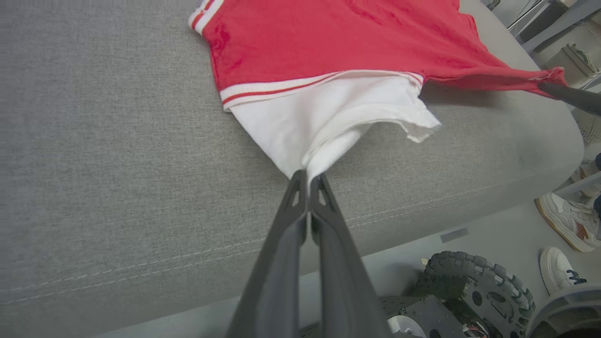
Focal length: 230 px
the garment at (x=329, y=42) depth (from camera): 23.6 cm.
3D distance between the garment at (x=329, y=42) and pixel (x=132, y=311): 27.7 cm.
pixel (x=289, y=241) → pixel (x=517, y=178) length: 37.0 cm.
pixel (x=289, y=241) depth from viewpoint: 6.9 cm.
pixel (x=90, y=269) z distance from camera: 12.9 cm.
